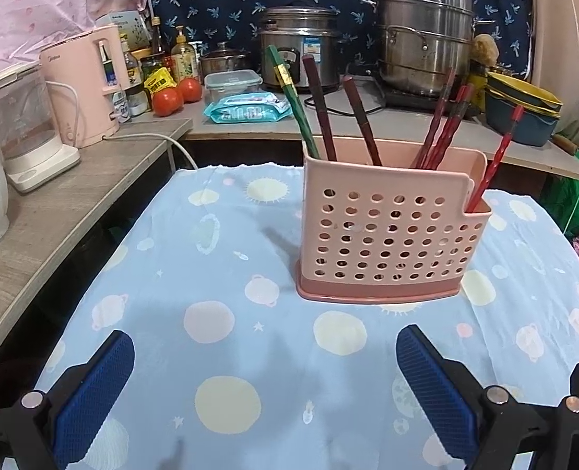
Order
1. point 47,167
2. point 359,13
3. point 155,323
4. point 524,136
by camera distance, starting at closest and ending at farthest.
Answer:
point 155,323, point 47,167, point 524,136, point 359,13

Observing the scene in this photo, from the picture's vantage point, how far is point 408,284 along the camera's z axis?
0.303 metres

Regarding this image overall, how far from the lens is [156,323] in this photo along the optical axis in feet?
0.923

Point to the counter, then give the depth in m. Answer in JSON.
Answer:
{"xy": [16, 252], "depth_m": 0.296}

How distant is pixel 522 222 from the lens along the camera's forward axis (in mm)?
426

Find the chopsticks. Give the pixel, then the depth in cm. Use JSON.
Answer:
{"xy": [450, 124], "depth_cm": 26.3}

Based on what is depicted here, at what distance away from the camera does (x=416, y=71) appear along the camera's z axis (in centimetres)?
70.3

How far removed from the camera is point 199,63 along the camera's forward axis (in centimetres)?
96.8

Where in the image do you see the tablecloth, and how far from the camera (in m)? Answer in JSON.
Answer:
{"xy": [241, 356], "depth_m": 0.261}

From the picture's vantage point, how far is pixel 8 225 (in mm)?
338

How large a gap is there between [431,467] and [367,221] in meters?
0.208

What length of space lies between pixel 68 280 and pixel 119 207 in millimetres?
155

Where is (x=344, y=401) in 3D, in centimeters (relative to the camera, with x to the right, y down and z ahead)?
(4.6, 13.2, 23.0)

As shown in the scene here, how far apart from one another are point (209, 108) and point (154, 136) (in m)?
0.178

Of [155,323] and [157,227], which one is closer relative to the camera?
[155,323]

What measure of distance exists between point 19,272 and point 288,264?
316 mm

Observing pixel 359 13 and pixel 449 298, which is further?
pixel 359 13

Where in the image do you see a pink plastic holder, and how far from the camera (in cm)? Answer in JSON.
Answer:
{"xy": [390, 231], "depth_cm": 26.5}

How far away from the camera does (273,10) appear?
0.733m

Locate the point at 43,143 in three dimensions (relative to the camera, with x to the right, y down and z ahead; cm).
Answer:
(-44.5, -17.0, 44.3)

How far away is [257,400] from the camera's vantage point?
230mm
